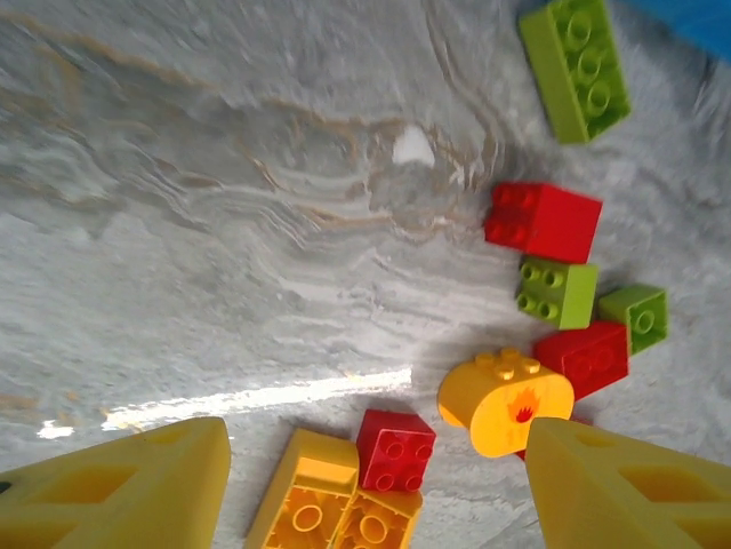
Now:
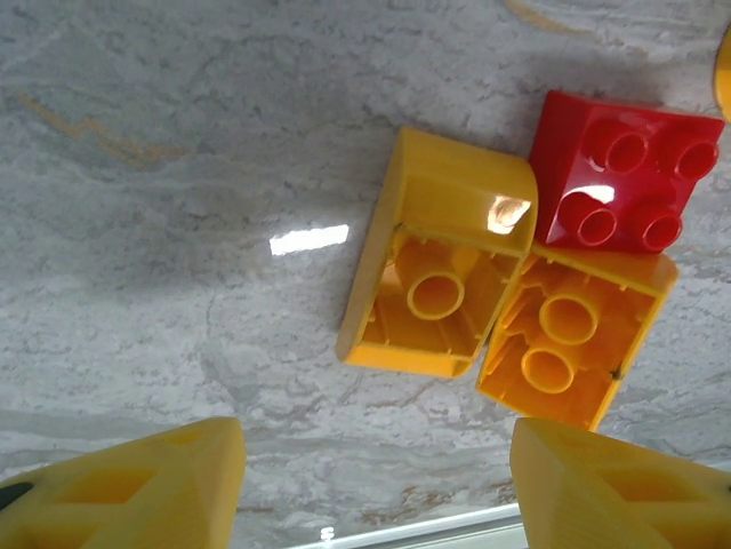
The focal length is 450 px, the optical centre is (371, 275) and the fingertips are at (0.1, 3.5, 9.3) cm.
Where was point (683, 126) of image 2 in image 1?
[418, 437]
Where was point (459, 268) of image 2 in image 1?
[320, 501]
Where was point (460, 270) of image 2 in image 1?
[320, 502]
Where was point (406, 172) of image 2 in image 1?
[297, 454]
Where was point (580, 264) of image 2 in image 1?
[377, 500]
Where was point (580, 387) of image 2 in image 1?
out of view
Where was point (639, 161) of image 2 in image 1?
[400, 453]
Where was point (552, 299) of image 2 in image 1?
[365, 517]
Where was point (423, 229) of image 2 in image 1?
[304, 484]
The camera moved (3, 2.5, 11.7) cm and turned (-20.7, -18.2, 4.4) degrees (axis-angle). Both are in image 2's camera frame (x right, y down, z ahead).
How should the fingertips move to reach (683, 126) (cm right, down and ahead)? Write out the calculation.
Match in image 1: (418, 437)
Lens distortion: small
Without the rotation = (418, 437) rotated by (20.7, 18.2, -4.4) degrees = (573, 263)
Parallax in y = 263 - 126 = 137 px
Pixels from centre = 263 - 275 = -12 px
Depth = (focal length · move down - pixels from centre · move ahead) / parallax = (450 · 2.5 - (-12) · 11.7) / 137 = (1125 - (-140.4)) / 137 = 1265.4 / 137 = 9.2 cm
Right of the camera = (x - centre x) · depth / focal length = (683 - 371) · 9.2 / 450 = 6.4 cm
Down from the camera = (y - centre y) · depth / focal length = (126 - 275) · 9.2 / 450 = -3.0 cm
From the fingertips = (right, down, depth) - fingertips = (6.4, -3.0, 9.2) - (0.1, 3.5, 9.3) = (6.3, -6.5, -0.1) cm
Would the fingertips close on that exact spot? no
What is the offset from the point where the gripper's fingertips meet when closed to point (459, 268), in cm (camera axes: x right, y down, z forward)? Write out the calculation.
Match in image 1: (320, 501)
Lens distortion: small
Without the rotation = (320, 501) rotated by (20.7, 18.2, -4.4) degrees = (474, 321)
Parallax in y = 321 - 268 = 53 px
Pixels from centre = 321 - 275 = 46 px
Depth = (focal length · move down - pixels from centre · move ahead) / parallax = (450 · 2.5 - 46 · 11.7) / 53 = (1125 - 538.2) / 53 = 586.8 / 53 = 11.1 cm
Right of the camera = (x - centre x) · depth / focal length = (459 - 371) · 11.1 / 450 = 2.2 cm
Down from the camera = (y - centre y) · depth / focal length = (268 - 275) · 11.1 / 450 = -0.2 cm
From the fingertips = (right, down, depth) - fingertips = (2.2, -0.2, 11.1) - (0.1, 3.5, 9.3) = (2.1, -3.7, 1.8) cm
Would the fingertips close on that exact spot? no
